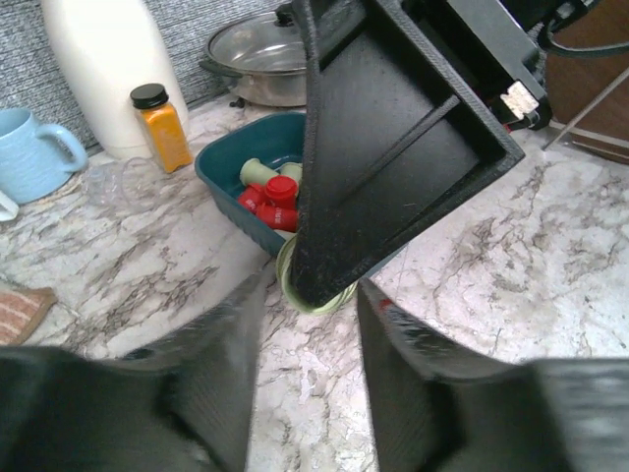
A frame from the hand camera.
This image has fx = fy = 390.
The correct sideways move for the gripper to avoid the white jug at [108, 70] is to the right.
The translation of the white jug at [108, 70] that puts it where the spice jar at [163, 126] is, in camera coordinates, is 59 mm right, 62 mm down and 20 mm forward.
